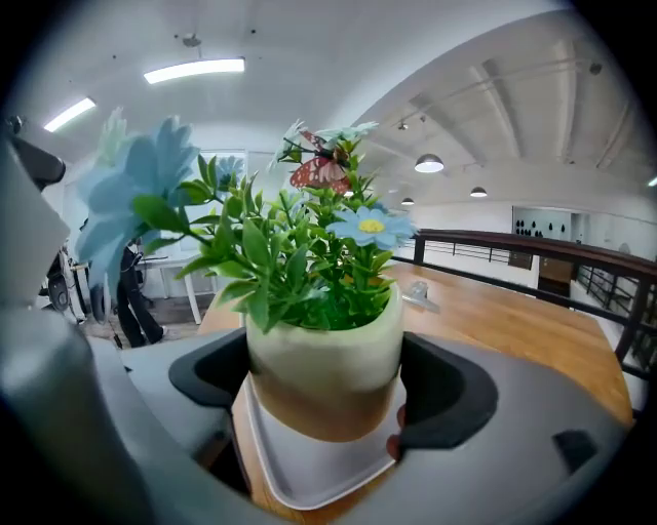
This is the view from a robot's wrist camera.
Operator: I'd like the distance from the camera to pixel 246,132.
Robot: 2.08 m
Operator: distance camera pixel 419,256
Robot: 1.00 m
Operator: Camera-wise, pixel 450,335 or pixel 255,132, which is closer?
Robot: Pixel 450,335
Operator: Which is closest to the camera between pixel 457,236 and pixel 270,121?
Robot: Pixel 457,236
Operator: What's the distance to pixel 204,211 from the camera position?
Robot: 2.07 m
